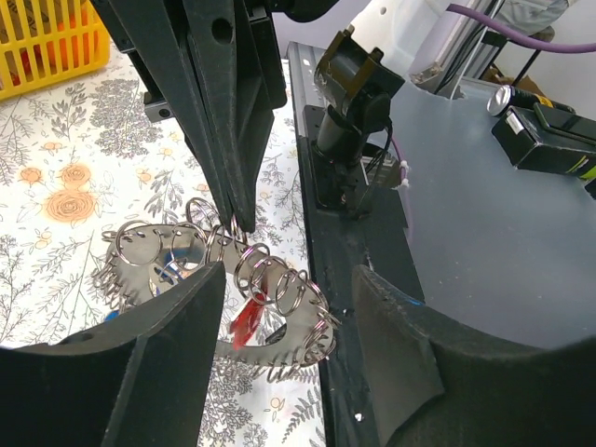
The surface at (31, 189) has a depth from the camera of 0.348m.
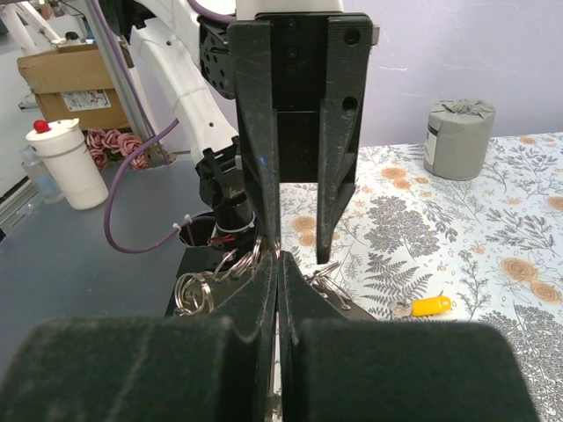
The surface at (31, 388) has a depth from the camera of 0.030m.
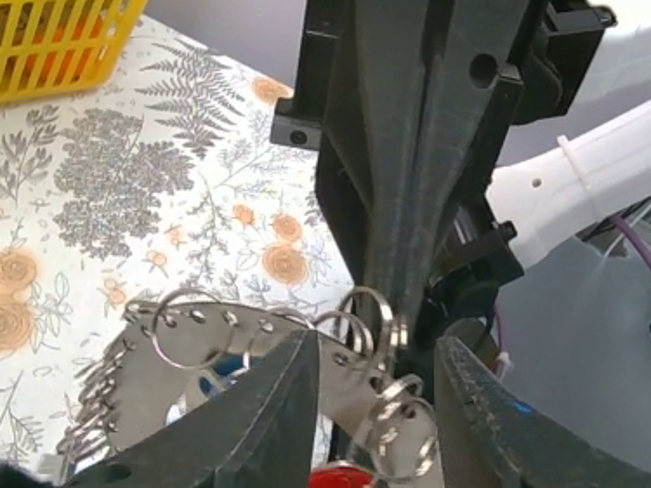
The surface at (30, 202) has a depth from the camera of 0.504m.
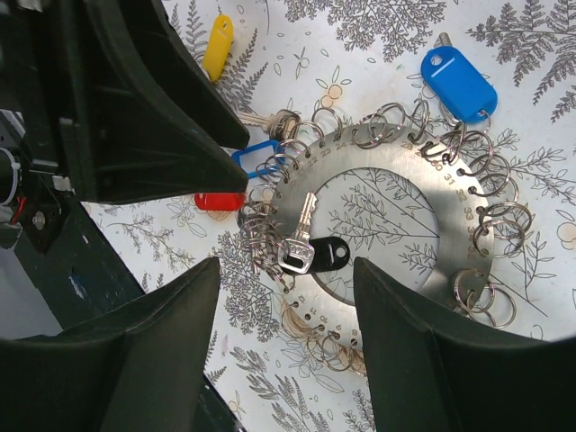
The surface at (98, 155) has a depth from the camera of 0.156m.
